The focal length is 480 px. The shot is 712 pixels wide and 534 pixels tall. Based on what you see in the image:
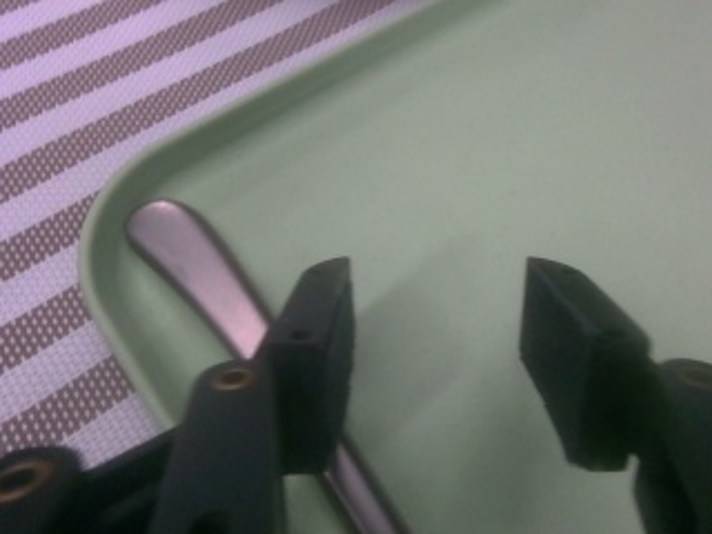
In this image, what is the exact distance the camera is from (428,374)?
0.121m

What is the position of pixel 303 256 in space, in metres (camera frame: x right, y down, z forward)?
(-0.014, -0.003, 0.132)

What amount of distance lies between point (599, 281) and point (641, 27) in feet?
0.344

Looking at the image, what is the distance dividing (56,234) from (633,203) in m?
0.166

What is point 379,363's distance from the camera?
0.122 m

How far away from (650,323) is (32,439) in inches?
6.23

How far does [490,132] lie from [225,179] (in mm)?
81

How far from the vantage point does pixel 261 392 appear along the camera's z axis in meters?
0.068

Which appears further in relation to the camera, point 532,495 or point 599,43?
point 599,43

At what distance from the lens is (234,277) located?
129mm

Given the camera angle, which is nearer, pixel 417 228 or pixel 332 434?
pixel 332 434

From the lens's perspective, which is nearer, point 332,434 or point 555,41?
point 332,434

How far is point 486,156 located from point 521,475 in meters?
0.090

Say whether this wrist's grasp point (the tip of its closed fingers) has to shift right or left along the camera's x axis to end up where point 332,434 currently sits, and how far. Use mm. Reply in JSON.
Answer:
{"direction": "left", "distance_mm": 22}

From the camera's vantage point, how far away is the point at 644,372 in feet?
0.208

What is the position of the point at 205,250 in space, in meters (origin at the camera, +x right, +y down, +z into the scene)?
(-0.040, -0.004, 0.132)

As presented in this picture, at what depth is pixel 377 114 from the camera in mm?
149

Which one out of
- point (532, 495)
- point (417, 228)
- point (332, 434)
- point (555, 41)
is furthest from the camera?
point (555, 41)

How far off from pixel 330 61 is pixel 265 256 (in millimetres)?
62

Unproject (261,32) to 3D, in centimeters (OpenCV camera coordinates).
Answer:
(-3.2, -8.0, 16.6)

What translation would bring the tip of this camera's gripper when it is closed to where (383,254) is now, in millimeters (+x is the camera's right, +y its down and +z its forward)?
(-10, -11, 21)

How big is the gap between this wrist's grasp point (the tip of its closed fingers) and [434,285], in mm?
18

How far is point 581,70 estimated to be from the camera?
0.159 meters

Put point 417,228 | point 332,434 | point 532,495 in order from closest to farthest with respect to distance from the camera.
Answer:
point 332,434, point 532,495, point 417,228

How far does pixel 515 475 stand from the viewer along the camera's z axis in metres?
0.113

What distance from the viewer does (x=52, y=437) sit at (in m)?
0.117

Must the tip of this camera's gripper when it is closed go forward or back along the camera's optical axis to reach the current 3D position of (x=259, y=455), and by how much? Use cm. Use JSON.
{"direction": "back", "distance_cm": 5.5}
